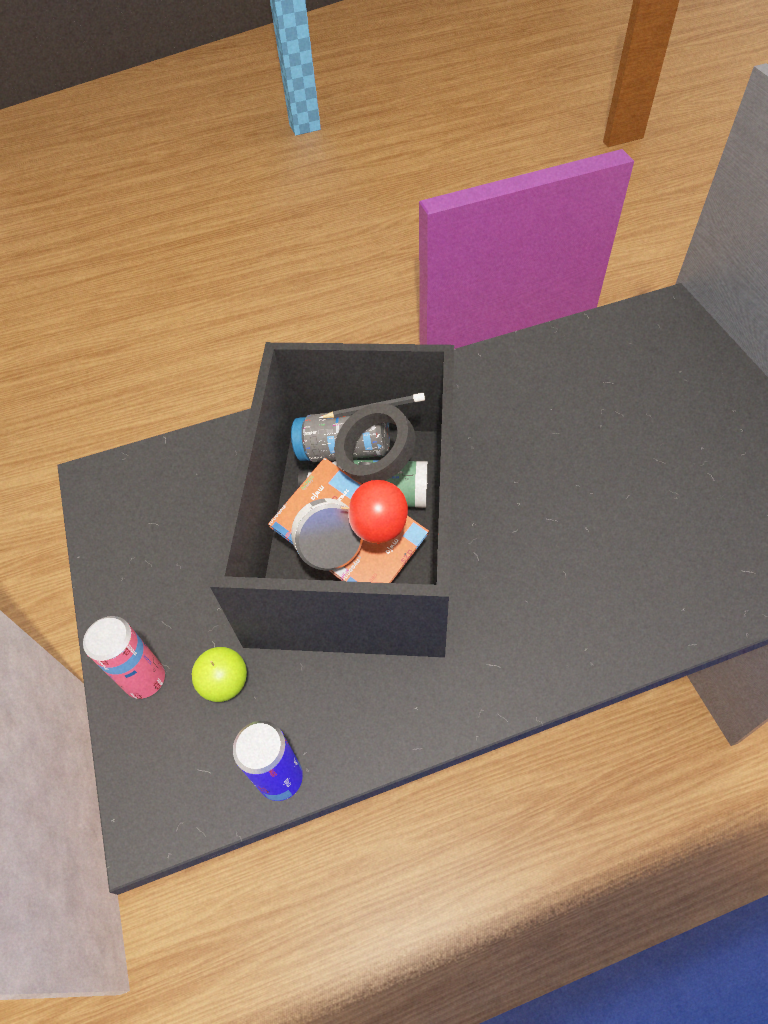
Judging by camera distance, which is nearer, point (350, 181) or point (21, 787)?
point (21, 787)

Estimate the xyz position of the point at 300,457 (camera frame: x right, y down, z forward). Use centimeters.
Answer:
(-11.7, -7.6, 99.4)

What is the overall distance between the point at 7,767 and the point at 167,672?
1.664 ft

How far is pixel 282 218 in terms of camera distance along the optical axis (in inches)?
108.62

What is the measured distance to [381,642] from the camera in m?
0.871

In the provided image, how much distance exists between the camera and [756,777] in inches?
61.16

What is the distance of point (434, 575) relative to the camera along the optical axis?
95.9 cm

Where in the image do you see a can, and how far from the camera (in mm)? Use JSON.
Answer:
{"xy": [268, 760], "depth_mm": 706}

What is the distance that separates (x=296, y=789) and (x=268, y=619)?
19.4 cm

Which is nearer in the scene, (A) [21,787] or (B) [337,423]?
(B) [337,423]

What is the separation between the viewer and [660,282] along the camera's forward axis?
96.62 inches

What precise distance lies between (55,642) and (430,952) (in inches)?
45.16

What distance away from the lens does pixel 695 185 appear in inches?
108.37

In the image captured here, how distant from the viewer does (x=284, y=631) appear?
2.833 feet

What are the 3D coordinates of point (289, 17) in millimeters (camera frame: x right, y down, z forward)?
(-361, -1890, 2717)

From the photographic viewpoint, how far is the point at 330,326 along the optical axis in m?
2.409

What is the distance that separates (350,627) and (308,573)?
0.504 feet

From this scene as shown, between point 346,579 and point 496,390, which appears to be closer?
point 346,579
